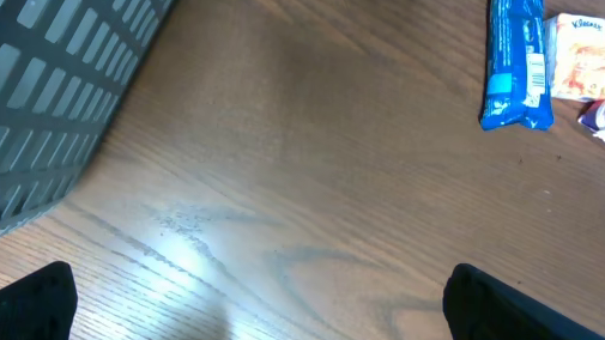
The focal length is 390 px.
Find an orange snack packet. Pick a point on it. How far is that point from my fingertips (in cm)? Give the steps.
Where the fingertips would meet: at (253, 286), depth ≈ 9.5 cm
Orange snack packet: at (579, 34), depth ≈ 35.1 cm
Ahead = object depth - fingertip depth = 35.1 - 9.5 = 25.6 cm
Right of the fingertips ≈ 29.5 cm
Down from the fingertips ≈ -13.8 cm
Total distance = sqrt(ahead^2 + right^2 + down^2) = sqrt(25.6^2 + 29.5^2 + (-13.8)^2) = 41.4 cm
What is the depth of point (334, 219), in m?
0.366
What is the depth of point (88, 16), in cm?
21.0
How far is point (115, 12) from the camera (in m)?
0.242
